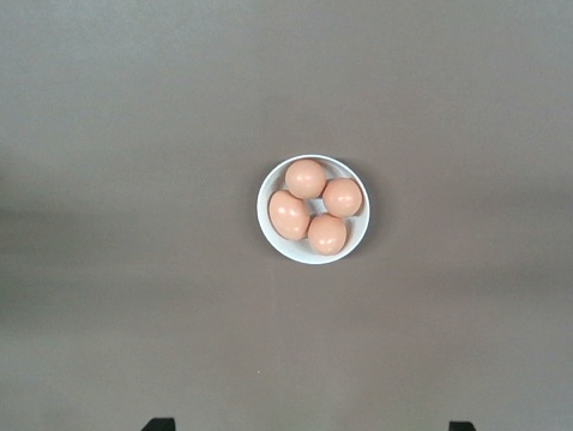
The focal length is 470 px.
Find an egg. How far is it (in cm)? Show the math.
Position in the image: (289, 215)
Edges: (289, 193), (289, 239)
Size in the image = 239 - 193 = 46 px
Physical size ≈ 4.9 cm
Depth = focal length × physical size / size in the image = 470 × 4.9 / 46 = 50.1 cm
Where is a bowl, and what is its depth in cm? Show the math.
Position in the image: (297, 251)
Edges: (257, 209), (369, 209)
Size in the image = 369 - 257 = 112 px
Physical size ≈ 12.0 cm
Depth = focal length × physical size / size in the image = 470 × 12.0 / 112 = 50.4 cm
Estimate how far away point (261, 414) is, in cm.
65.3
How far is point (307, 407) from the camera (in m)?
0.646
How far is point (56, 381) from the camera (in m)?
0.641
